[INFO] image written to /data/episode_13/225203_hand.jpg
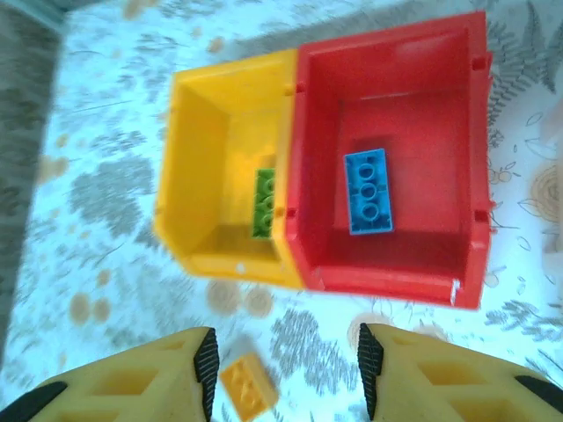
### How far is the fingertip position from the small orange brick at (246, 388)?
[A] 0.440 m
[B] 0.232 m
[B]

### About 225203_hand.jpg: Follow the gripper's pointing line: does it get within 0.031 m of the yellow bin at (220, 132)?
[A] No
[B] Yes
[A]

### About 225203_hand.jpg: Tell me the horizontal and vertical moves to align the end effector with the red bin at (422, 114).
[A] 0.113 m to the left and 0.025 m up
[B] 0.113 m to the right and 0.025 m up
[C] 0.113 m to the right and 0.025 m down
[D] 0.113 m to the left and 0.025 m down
[B]

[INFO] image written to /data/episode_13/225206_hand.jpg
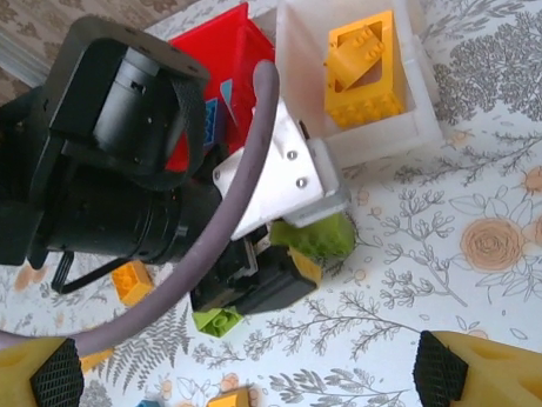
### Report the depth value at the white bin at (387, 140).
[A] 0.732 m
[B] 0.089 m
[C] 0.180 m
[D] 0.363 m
[D]

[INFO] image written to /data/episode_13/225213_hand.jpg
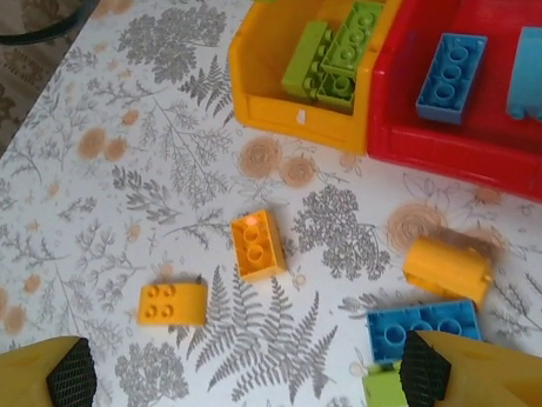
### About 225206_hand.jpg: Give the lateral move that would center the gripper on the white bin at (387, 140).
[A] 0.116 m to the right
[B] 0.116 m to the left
[A]

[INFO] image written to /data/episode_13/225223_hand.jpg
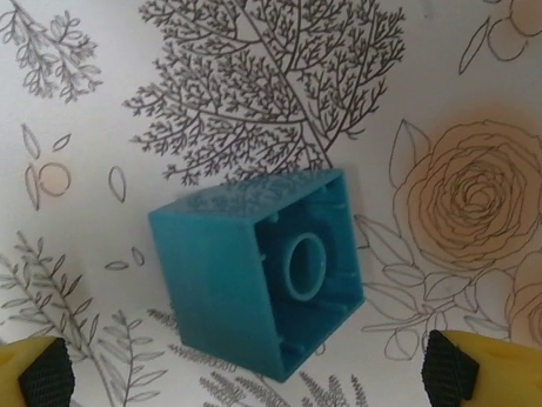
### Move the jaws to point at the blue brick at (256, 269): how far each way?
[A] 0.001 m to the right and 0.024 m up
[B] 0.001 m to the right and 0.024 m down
[A]

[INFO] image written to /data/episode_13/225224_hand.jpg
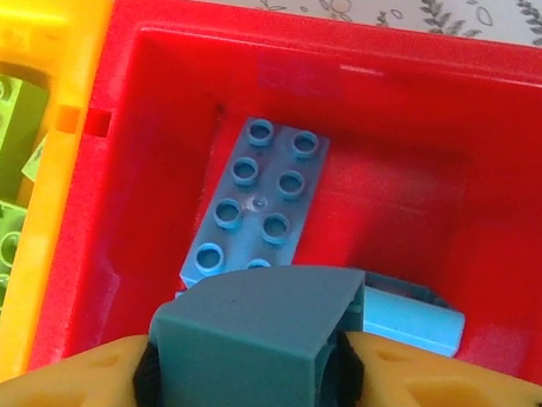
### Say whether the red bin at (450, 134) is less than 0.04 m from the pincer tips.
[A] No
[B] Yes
[A]

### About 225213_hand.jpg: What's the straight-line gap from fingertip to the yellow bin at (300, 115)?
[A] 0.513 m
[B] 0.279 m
[B]

